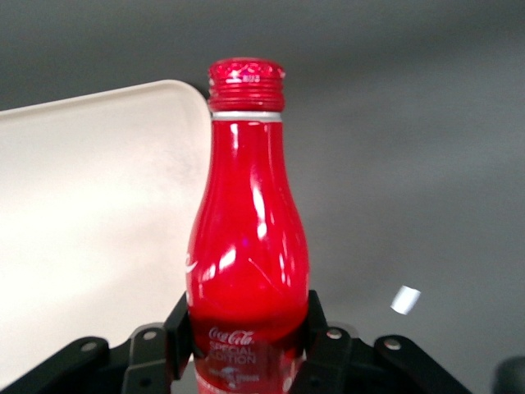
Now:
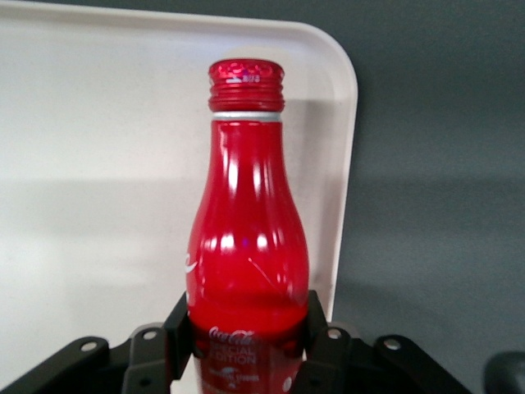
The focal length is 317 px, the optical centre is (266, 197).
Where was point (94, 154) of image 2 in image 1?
[69, 183]
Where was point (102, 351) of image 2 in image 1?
on the gripper
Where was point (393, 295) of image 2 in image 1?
hidden
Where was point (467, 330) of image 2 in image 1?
[317, 223]
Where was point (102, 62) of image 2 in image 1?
[57, 129]
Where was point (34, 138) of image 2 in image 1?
[30, 184]
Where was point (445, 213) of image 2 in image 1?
hidden
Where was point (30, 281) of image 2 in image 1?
[55, 269]
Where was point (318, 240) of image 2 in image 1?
hidden
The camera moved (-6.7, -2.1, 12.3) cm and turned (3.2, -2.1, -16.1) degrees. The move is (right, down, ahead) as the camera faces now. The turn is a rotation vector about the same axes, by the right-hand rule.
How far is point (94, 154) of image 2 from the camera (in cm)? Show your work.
Match in image 1: (69, 183)
Lens distortion: small
Without the rotation = (69, 183) rotated by (-3.2, 2.1, 16.1) degrees = (94, 150)
Shift in y = 150 - 154 = -4 px, too small to triangulate
Depth: about 17.4 cm
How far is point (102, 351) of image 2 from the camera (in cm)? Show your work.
Match in image 1: it moves with the camera, so can't triangulate
Depth: about 10.1 cm
